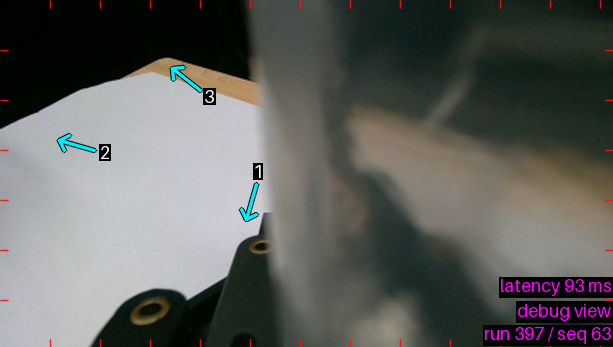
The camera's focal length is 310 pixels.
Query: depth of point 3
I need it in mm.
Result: 603
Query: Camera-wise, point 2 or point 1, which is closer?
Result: point 1
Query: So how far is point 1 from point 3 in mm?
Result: 431
